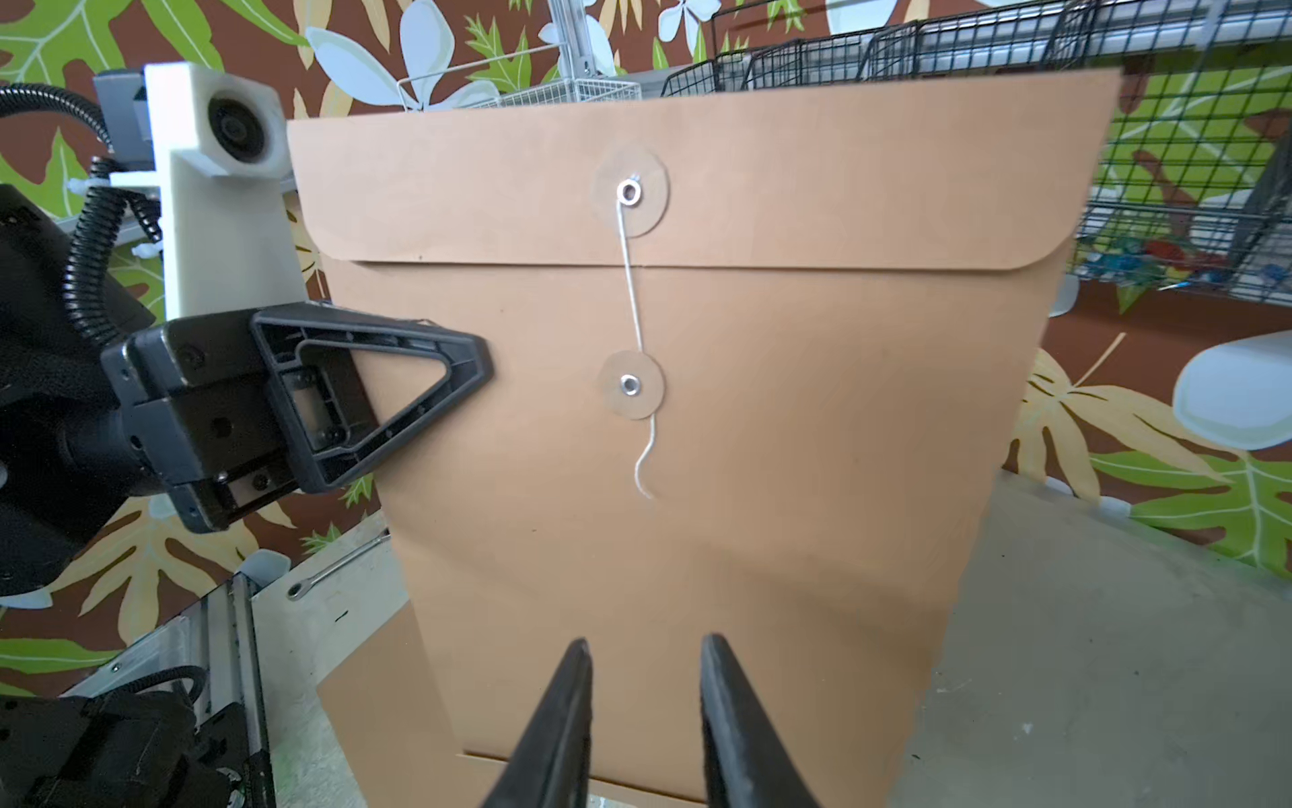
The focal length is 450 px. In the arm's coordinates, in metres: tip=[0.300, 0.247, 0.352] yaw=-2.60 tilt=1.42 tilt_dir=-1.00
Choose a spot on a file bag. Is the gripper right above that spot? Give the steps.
File bag: at (768, 419)
Spot straight below the gripper: below the picture
Error right in the picture ≈ 0.041 m
Error up in the picture ≈ 0.074 m
Picture right, in the arm's axes = (cos(yaw), sin(yaw)) = (cos(-2.60), sin(-2.60)) = (-0.857, -0.516)
Picture up, in the arm's axes = (-sin(yaw), cos(yaw)) = (0.516, -0.857)
Move = error right × picture right + error up × picture up = 0.041 × (-0.857, -0.516) + 0.074 × (0.516, -0.857) = (0.003, -0.085) m
Goal = tip + move = (0.300, 0.247) + (0.003, -0.085) = (0.303, 0.162) m
Distance to move = √(0.003² + (-0.085)²) = 0.085 m
Lined up (within 0.02 m)? 0.085 ≥ 0.02, so no
